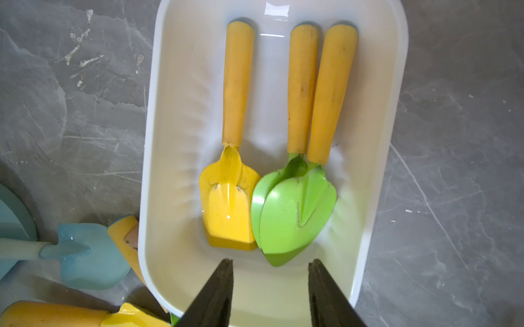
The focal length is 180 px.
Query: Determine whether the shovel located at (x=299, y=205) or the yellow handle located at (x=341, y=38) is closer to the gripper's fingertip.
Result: the shovel
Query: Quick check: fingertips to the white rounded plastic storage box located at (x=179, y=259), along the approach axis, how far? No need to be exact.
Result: 5 cm
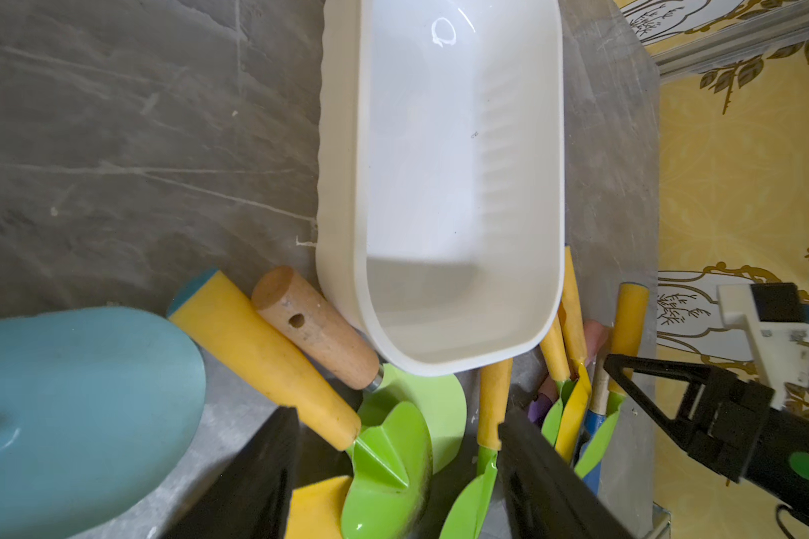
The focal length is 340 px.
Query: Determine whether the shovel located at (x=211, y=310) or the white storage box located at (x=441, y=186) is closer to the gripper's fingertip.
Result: the shovel
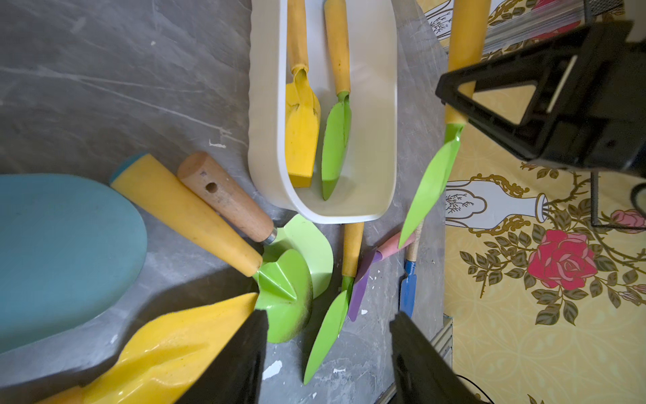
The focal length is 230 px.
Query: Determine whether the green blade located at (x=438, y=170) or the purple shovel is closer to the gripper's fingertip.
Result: the green blade
